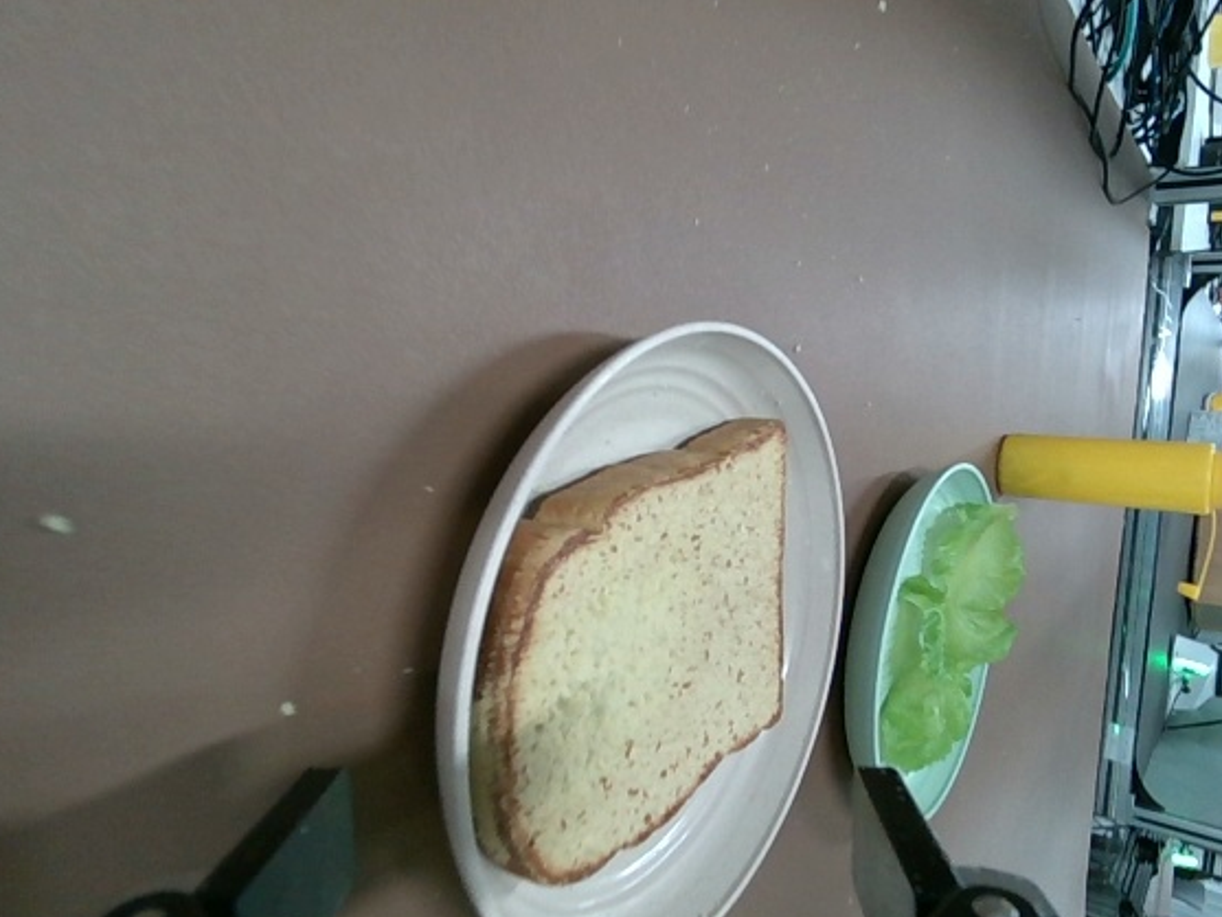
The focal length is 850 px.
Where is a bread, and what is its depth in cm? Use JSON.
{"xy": [630, 672], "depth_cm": 23.7}
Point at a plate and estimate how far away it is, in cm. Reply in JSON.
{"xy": [635, 915], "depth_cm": 27.5}
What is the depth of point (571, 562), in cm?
21.5
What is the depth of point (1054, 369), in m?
0.796
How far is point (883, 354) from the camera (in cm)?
44.0
